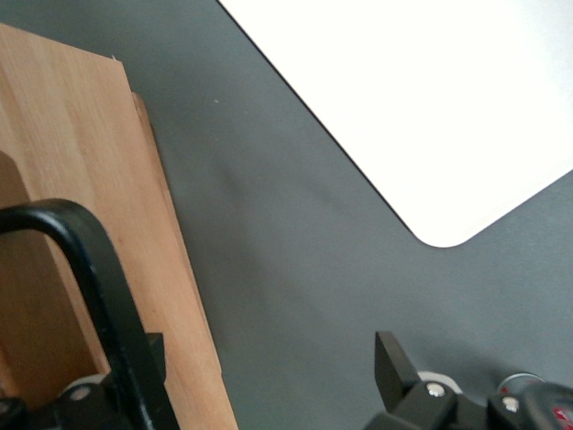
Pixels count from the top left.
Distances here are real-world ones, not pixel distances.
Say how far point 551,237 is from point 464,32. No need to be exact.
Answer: 21cm
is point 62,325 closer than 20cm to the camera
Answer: yes
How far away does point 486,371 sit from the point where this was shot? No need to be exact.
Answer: 39cm
